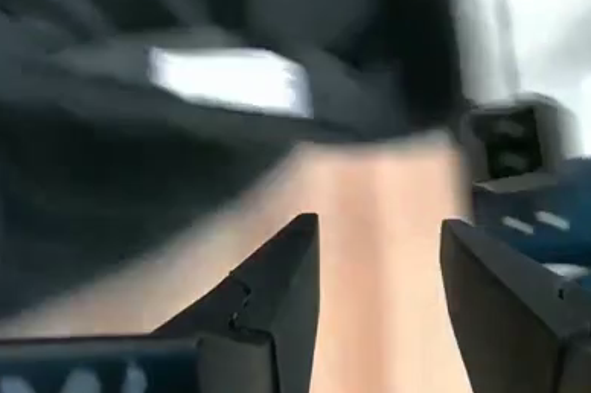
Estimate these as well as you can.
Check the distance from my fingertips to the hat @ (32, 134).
10.6 centimetres
